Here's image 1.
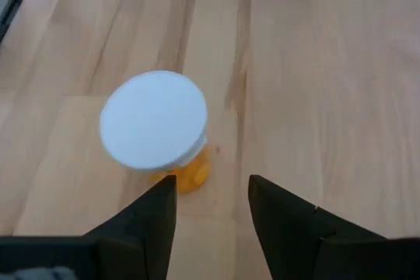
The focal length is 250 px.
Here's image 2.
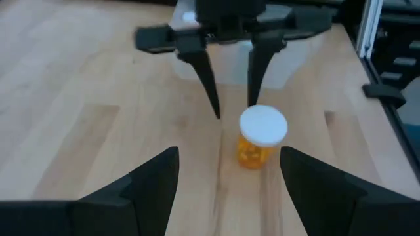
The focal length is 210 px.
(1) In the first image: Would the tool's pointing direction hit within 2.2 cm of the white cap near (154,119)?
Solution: No.
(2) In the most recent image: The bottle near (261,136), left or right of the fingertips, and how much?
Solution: 3.4 cm to the right or so.
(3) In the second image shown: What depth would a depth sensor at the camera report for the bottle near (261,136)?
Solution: Depth: 19.4 cm.
